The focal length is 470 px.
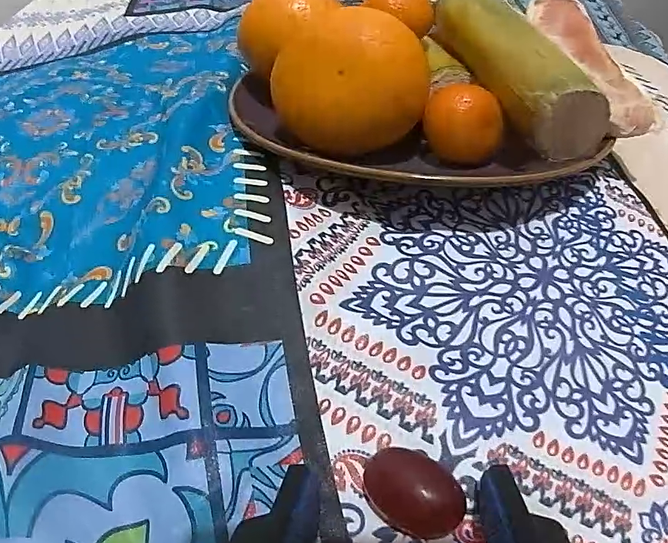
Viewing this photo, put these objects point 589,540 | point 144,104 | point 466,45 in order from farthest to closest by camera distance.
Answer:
point 144,104 > point 466,45 > point 589,540

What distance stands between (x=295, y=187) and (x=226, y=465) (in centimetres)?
11.1

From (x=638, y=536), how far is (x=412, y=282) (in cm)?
11.1

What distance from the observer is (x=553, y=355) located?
141mm

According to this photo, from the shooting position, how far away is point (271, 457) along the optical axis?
12.2 centimetres

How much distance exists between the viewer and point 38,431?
0.119 m

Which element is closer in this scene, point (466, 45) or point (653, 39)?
point (466, 45)

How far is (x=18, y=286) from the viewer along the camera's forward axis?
162mm

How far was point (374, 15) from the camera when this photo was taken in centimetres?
16.9

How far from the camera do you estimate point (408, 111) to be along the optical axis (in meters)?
0.173

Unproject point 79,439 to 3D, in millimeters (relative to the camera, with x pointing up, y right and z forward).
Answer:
(-46, -79, 123)

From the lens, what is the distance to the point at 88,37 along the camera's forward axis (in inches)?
12.32

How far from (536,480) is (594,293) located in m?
0.079

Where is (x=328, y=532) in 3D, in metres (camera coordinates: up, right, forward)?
(-0.066, -0.003, 0.109)

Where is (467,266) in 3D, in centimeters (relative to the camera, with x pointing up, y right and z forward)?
(0.3, 4.8, 16.6)

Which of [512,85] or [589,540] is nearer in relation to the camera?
[589,540]

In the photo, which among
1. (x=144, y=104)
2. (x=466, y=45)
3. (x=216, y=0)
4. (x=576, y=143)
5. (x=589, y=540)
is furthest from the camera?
(x=216, y=0)

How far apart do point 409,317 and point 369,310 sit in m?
0.013

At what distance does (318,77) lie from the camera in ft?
0.548

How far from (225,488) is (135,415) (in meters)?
0.037

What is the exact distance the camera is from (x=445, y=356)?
5.58 inches

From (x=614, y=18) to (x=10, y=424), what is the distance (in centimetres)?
59.0
